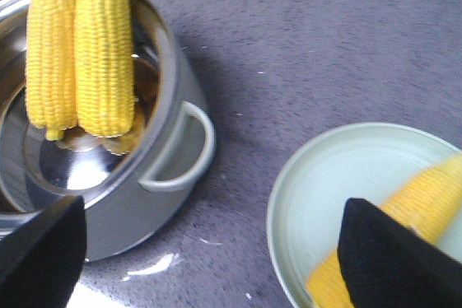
<question>What forward distance along the approach axis separates the fingertips from the corn seen at 50,75 (metres)?</question>
<answer>0.250 m.</answer>
<question>Forward distance along the gripper's axis, fingertips to the pot seen at 11,172 (metres)?</question>
<answer>0.263 m.</answer>
<question>How far am I from the white plate seen at 363,160, measured at the fingertips (metres)?</question>
<answer>0.296 m.</answer>
<question>The corn seen at 50,75 is on the left or the right of the end effector?</question>
<answer>Left.</answer>
